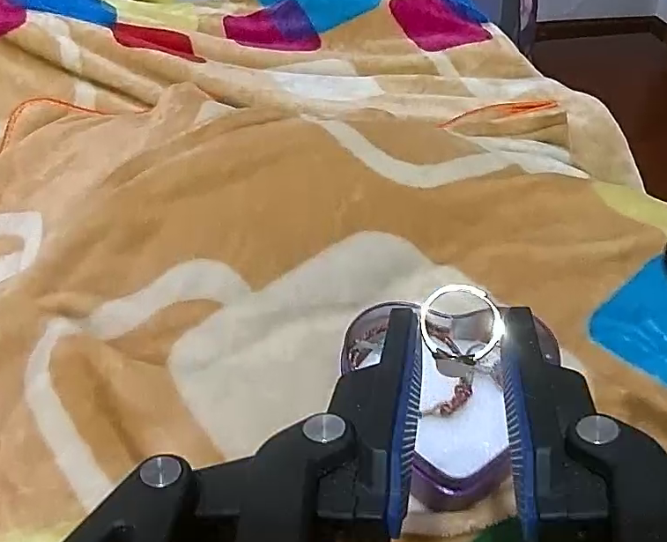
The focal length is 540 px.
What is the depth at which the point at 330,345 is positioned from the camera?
0.286 metres

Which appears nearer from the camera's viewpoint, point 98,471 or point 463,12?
point 98,471

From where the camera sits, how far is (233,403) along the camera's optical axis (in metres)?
0.259

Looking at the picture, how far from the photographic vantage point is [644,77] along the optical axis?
1584mm

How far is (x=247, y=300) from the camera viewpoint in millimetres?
296

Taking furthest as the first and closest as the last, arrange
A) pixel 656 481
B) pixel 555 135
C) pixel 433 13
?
pixel 433 13, pixel 555 135, pixel 656 481

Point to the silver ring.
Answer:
(458,318)

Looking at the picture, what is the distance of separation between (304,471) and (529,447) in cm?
3.4

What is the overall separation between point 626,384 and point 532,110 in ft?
1.066

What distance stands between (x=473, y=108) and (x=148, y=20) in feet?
1.413

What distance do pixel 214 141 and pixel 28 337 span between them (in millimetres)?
172

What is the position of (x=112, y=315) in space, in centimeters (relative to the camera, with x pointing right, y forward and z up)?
(-12.5, 28.7, -2.8)

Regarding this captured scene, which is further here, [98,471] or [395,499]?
[98,471]

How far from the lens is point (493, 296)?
11.71 inches

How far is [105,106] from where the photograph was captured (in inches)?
19.03

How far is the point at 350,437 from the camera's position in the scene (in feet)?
0.275

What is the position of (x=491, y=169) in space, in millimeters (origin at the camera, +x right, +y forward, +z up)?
(112, 372, 72)

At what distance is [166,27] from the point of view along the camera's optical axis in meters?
0.616
